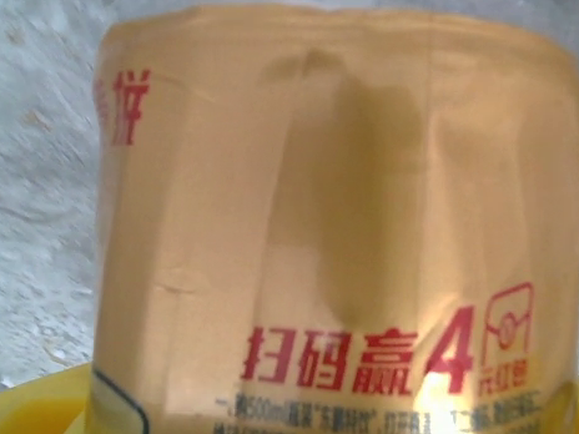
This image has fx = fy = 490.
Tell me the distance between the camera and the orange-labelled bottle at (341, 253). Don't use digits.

five centimetres

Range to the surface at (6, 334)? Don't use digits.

twenty-two centimetres

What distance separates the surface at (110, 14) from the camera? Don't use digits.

twenty-six centimetres

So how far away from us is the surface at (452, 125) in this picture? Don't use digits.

five centimetres

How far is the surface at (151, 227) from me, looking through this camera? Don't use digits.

six centimetres

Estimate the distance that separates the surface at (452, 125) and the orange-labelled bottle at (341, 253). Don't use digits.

two centimetres

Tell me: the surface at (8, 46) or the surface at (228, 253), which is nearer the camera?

the surface at (228, 253)

